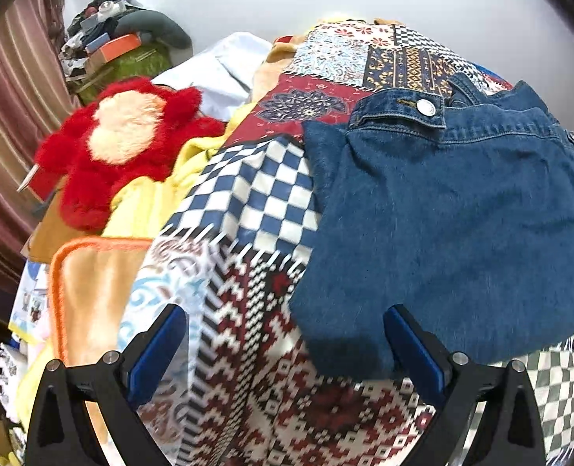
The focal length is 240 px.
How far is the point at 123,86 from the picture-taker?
0.27 metres

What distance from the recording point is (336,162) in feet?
0.55

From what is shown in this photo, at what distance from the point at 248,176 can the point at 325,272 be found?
0.09m

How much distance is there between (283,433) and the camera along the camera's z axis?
114mm

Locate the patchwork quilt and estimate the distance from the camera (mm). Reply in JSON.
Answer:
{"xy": [268, 398], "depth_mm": 130}

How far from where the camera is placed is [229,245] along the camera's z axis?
142 millimetres

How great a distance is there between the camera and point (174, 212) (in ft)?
0.52

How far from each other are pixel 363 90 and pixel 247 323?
0.34m

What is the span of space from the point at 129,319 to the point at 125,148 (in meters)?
0.24

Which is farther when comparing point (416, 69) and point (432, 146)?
point (416, 69)

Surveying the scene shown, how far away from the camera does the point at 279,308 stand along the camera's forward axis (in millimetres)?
151

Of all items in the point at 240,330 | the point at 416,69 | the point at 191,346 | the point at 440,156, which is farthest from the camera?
the point at 416,69

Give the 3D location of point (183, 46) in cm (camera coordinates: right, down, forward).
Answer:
(-60.4, -110.4, 100.0)

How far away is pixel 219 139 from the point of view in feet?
0.94

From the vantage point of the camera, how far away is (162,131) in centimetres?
28.0

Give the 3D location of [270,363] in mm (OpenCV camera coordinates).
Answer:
(-10, 83, 137)

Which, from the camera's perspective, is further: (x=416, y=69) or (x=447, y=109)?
(x=416, y=69)

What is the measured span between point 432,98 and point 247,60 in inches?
22.46
